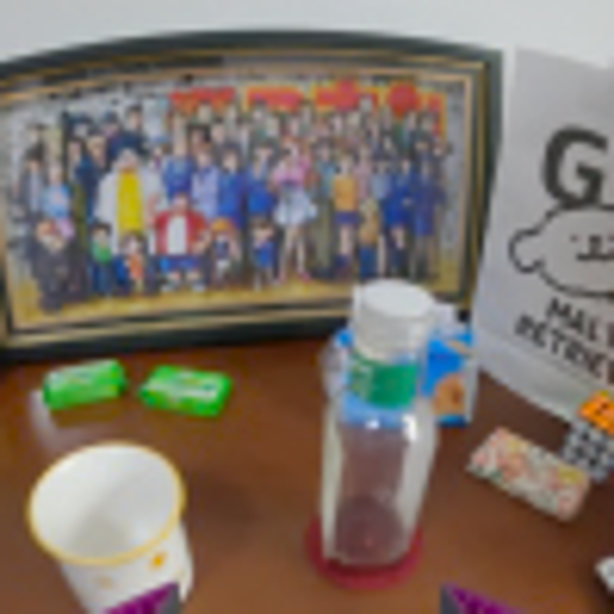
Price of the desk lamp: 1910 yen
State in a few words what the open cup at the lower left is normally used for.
Holding drinks
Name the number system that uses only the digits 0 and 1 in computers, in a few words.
Binary
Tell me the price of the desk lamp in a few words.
1910 yen
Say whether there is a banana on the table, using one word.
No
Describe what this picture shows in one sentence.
A brown tabletop holds a framed picture of a large group of cartoon characters, a clear bottle with a white cap, a white cup, two green packets and some other small items.
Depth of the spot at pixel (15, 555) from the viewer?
34.1 centimetres
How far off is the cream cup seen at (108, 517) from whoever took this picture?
33.9 centimetres
